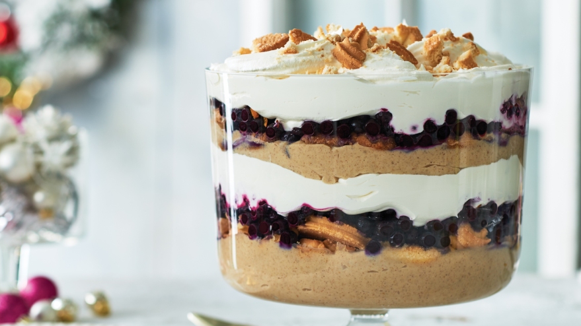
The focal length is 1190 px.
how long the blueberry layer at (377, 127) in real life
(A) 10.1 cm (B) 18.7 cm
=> B
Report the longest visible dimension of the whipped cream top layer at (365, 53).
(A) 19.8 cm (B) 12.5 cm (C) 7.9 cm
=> A
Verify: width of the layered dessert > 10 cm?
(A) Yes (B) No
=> A
